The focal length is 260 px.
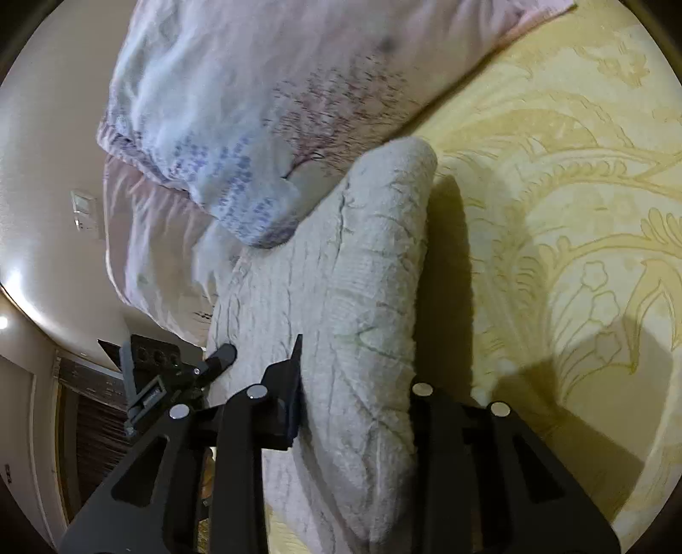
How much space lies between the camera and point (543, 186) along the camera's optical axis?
87mm

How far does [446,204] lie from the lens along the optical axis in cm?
13.8

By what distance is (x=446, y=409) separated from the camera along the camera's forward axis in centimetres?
7.1

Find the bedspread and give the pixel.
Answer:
(575,235)

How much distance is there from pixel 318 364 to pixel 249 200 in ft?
0.714

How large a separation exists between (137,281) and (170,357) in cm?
24.3

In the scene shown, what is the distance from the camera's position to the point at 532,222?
0.091 metres

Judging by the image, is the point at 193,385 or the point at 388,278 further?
the point at 193,385

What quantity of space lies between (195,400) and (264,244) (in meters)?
0.203

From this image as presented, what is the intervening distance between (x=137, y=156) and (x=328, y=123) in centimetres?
31.0

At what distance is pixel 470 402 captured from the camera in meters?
0.092

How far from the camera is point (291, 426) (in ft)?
0.235

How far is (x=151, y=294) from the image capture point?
41.7 centimetres

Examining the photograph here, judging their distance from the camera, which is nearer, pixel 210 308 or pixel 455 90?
pixel 455 90

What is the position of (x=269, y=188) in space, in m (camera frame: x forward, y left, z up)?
(0.238, 0.068, 0.086)

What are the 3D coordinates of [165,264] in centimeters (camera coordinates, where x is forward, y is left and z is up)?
(37.9, 30.1, 2.2)

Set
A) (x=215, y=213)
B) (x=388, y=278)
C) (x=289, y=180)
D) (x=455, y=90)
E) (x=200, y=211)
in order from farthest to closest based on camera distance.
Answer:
1. (x=200, y=211)
2. (x=215, y=213)
3. (x=289, y=180)
4. (x=455, y=90)
5. (x=388, y=278)

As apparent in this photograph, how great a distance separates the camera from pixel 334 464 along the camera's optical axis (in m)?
0.066
